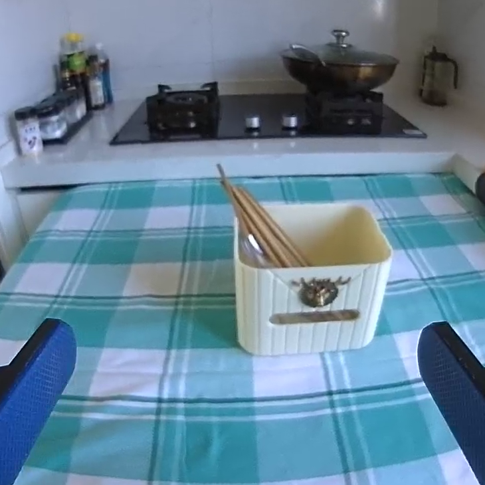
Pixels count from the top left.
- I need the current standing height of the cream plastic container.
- 12.0 centimetres.
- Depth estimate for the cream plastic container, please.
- 40.6 centimetres.
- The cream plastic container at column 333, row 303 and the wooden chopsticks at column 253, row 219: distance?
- 13.6 centimetres.
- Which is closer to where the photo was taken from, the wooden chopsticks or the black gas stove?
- The wooden chopsticks.
